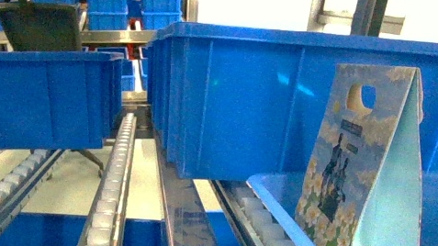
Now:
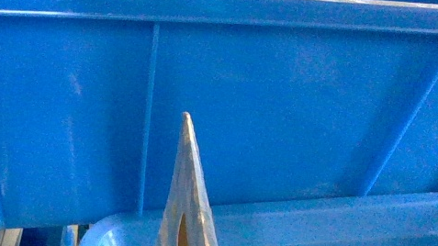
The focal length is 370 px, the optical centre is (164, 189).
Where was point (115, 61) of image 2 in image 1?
[281, 66]
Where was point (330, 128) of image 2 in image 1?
hidden
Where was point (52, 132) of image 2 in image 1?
[242, 106]
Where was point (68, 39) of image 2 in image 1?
[262, 54]
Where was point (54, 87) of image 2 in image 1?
[249, 79]
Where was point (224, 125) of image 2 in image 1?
hidden
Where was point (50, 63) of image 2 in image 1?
[251, 66]
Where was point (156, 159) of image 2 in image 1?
[294, 129]
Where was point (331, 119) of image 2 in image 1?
hidden
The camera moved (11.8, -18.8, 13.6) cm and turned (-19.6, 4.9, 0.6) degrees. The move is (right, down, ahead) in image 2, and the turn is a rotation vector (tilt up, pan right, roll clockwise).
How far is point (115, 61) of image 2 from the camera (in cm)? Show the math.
Same point in image 1: (281, 66)
Lens distortion: small
With the camera's turn undone = (281, 66) rotated by (19.6, -4.9, -0.6) degrees = (264, -95)
Parallax in y = -95 - 61 = -156 px
Pixels from centre = -95 - 189 = -284 px
Depth = (focal length · move down - pixels from centre · move ahead) / parallax = (370 · (-18.8) - (-284) · 13.6) / (-156) = (-6956 - (-3862.4)) / (-156) = -3093.6 / (-156) = 19.8 cm
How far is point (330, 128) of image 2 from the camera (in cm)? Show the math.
Same point in image 1: hidden, so can't triangulate
Depth ≈ 26.1 cm
